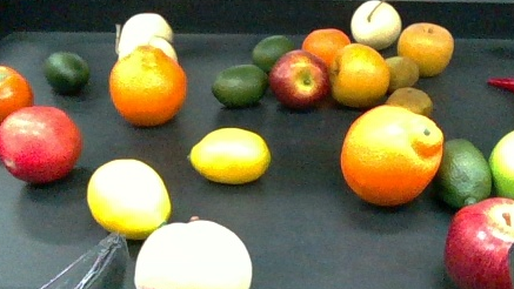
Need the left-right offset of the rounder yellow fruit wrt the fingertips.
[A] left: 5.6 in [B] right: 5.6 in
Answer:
[A] left: 5.6 in
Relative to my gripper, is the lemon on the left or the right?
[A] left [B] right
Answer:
[A] left
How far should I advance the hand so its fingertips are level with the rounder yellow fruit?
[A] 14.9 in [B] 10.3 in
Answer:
[B] 10.3 in
